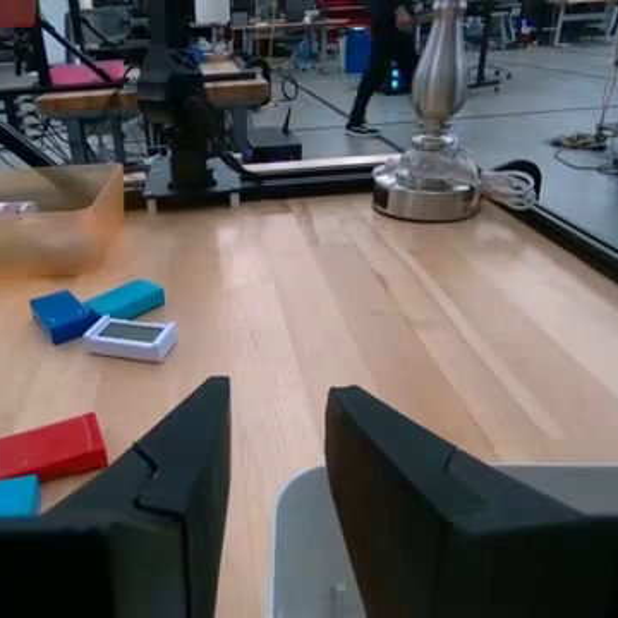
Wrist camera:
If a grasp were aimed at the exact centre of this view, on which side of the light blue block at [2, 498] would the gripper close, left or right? right
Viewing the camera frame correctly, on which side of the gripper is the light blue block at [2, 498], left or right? left
